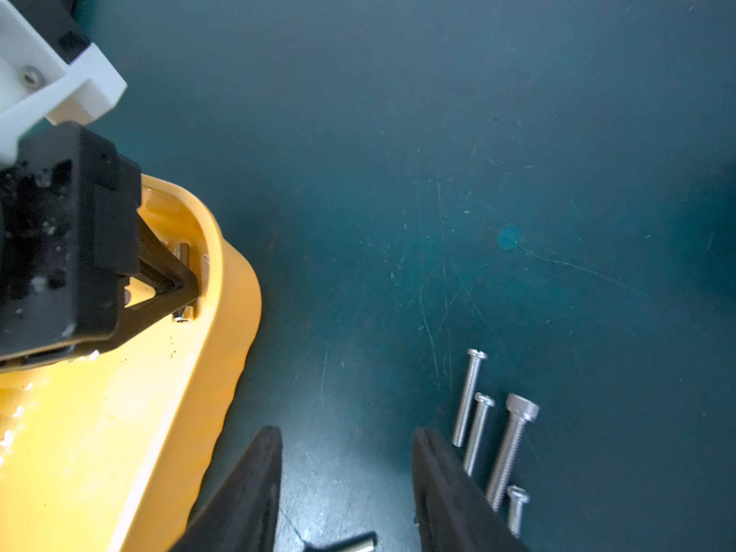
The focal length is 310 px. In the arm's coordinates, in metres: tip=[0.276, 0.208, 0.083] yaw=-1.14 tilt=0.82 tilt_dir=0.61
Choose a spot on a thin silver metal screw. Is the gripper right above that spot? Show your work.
Thin silver metal screw: at (485, 402)
Going straight down, the gripper lands at: (359, 427)
Error right in the image ≈ 0.062 m
Error up in the image ≈ 0.012 m
Image right, in the arm's axes = (cos(yaw), sin(yaw)) = (cos(-1.14), sin(-1.14)) = (0.418, -0.909)
Image up, in the arm's axes = (-sin(yaw), cos(yaw)) = (0.909, 0.418)
Move = error right × image right + error up × image up = 0.062 × (0.418, -0.909) + 0.012 × (0.909, 0.418) = (0.037, -0.051) m
Target = tip + move = (0.276, 0.208) + (0.037, -0.051) = (0.313, 0.157) m
Length of the move = √(0.037² + (-0.051)²) = 0.063 m
Lined up (within 0.02 m)? 0.063 ≥ 0.02, so no
